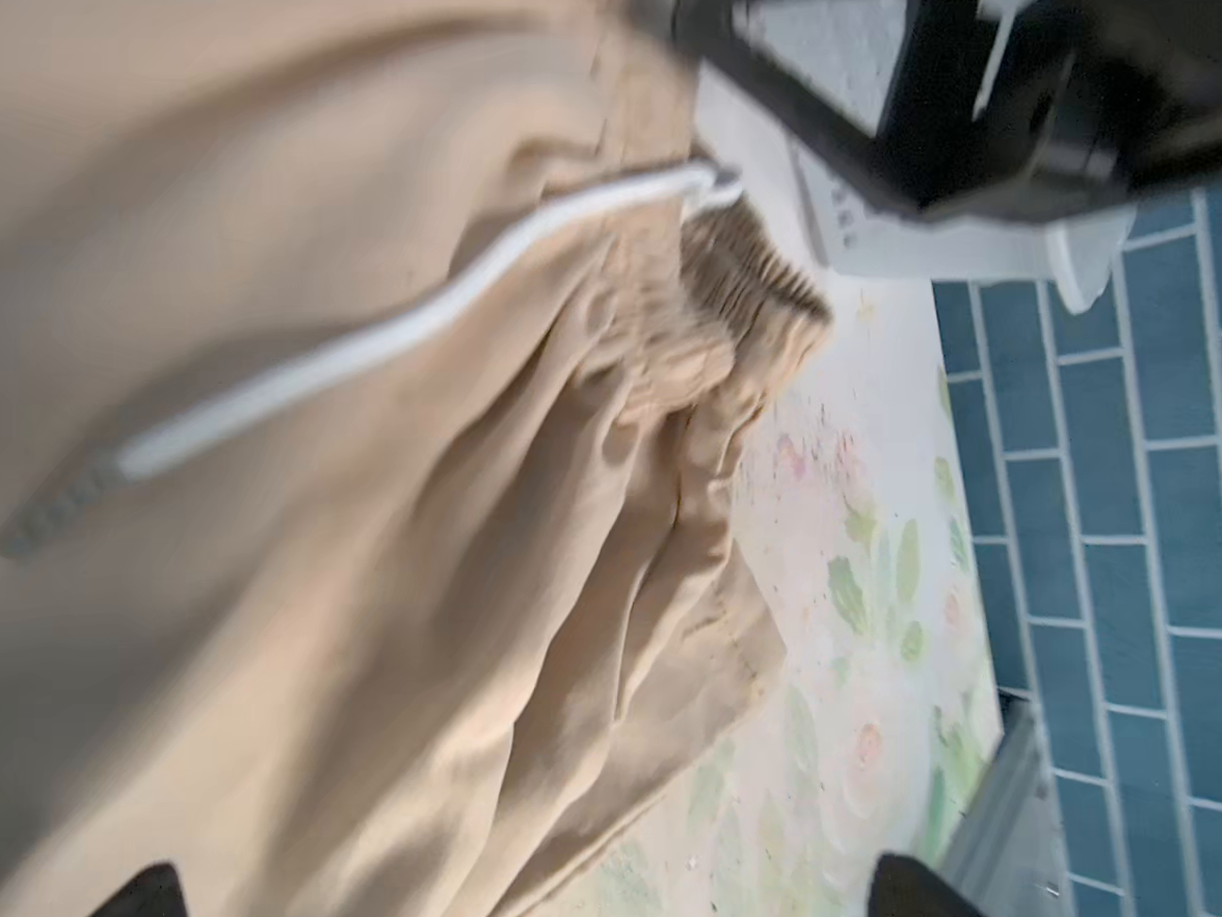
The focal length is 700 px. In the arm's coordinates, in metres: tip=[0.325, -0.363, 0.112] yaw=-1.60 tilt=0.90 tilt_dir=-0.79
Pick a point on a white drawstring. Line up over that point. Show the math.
White drawstring: pixel (346, 358)
Going straight down, the gripper lands at: (271, 770)
Offset right in the picture: about 0.003 m
Offset up in the picture: about 0.084 m
Picture right, in the arm's axes = (cos(yaw), sin(yaw)) = (cos(-1.60), sin(-1.60)) = (-0.029, -1.000)
Picture up, in the arm's axes = (-sin(yaw), cos(yaw)) = (1.000, -0.029)
Move = offset right * picture right + offset up * picture up = 0.003 * (-0.029, -1.000) + 0.084 * (1.000, -0.029) = (0.084, -0.005) m
Target = tip + move = (0.325, -0.363) + (0.084, -0.005) = (0.409, -0.368) m
Length of the move = sqrt(0.084^2 + (-0.005)^2) = 0.084 m
Lined up before the move (within 0.02 m)? 0.084 >= 0.02, so no
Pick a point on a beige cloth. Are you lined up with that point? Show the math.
Beige cloth: pixel (34, 106)
Going straight down, the gripper lands at: (271, 770)
Offset right in the picture: about -0.054 m
Offset up in the picture: about 0.118 m
Picture right, in the arm's axes = (cos(yaw), sin(yaw)) = (cos(-1.60), sin(-1.60)) = (-0.029, -1.000)
Picture up, in the arm's axes = (-sin(yaw), cos(yaw)) = (1.000, -0.029)
Move = offset right * picture right + offset up * picture up = -0.054 * (-0.029, -1.000) + 0.118 * (1.000, -0.029) = (0.120, 0.051) m
Target = tip + move = (0.325, -0.363) + (0.120, 0.051) = (0.445, -0.312) m
Length of the move = sqrt(0.120^2 + 0.051^2) = 0.130 m
Lined up (within 0.02 m)? 0.130 >= 0.02, so no
